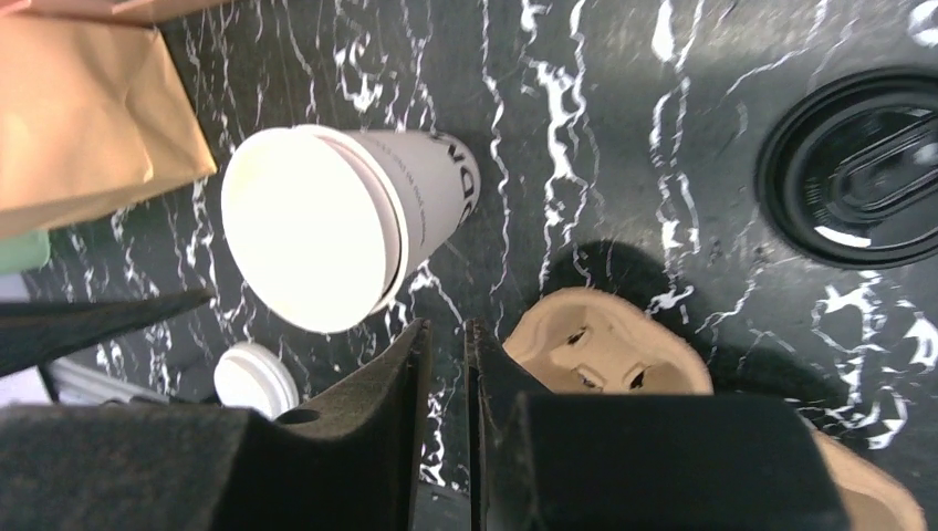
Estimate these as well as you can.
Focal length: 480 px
**Are you pointing at the white cup seen at (346, 204) closely enough that the miss is under 5 centimetres?
[A] Yes
[B] No**
A

**Along the direction of approach, how far does the white cup seen at (346, 204) lie ahead of the tips?
[A] 10 centimetres
[B] 16 centimetres
[C] 6 centimetres**
C

**Is the lid seen at (848, 159) less than 9.1 centimetres away from the gripper tips or not?
[A] Yes
[B] No**
B

